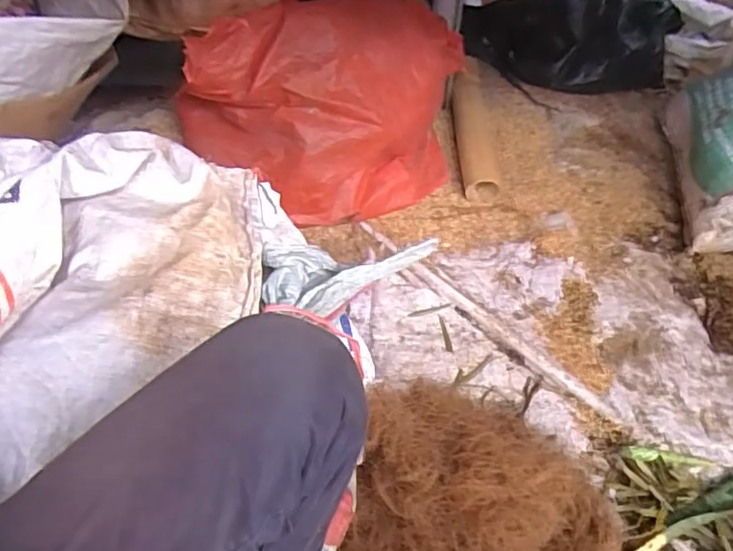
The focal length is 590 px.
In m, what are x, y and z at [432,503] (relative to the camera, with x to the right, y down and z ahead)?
(0.078, 0.266, 0.694)

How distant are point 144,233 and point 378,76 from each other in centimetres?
54.7

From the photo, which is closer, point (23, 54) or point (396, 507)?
point (396, 507)

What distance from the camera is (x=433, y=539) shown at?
68.4cm

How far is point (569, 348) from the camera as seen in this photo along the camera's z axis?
97.4 centimetres

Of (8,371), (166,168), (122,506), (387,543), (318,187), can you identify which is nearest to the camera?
(122,506)

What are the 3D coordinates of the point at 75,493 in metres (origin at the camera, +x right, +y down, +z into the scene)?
(-0.178, 0.133, 0.372)

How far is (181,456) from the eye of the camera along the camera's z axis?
0.350 meters

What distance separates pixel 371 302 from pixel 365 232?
0.594 ft

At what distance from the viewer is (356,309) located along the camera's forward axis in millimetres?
1025

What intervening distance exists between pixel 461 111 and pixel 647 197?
1.548 feet

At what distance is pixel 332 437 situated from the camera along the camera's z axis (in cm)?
36.9

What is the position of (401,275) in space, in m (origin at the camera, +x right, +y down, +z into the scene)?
(0.064, 0.000, 1.069)

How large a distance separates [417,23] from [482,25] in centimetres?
56.5

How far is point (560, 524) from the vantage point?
0.719m

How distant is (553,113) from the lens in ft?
4.845

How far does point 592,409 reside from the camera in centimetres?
89.0

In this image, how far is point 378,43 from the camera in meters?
1.057

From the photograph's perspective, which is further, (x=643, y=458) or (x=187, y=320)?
(x=643, y=458)

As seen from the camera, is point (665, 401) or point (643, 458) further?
point (665, 401)

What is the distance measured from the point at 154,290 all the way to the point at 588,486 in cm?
60.7

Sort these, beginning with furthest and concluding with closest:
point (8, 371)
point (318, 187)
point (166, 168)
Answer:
point (318, 187) > point (166, 168) > point (8, 371)

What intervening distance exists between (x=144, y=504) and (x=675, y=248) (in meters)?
1.127
